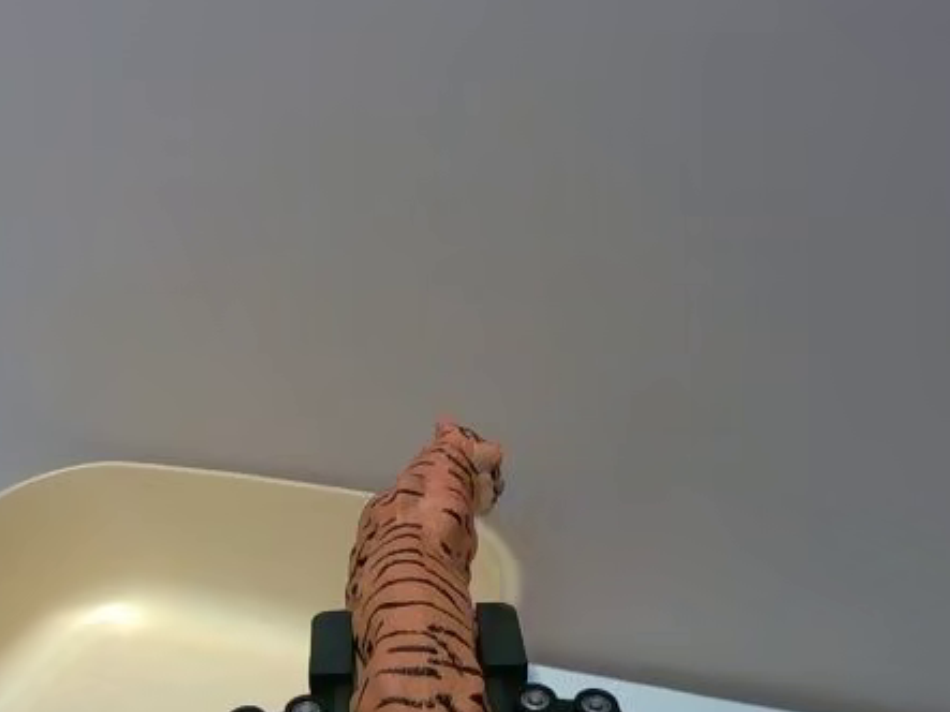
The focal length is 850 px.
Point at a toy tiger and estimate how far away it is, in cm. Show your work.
Pixel: (419, 577)
Opposite edges: (351, 613), (475, 620)
Apparent size = √((475 − 351)² + (620 − 613)²) = 124 px
Actual size ≈ 2.4 cm
Depth = focal length × actual size ÷ apparent size = 850 × 2.4 ÷ 124 = 16.5 cm
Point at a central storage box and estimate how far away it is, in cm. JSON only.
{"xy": [35, 502], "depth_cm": 39.3}
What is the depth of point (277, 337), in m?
0.346
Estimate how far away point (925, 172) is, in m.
0.245
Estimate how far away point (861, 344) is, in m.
0.276
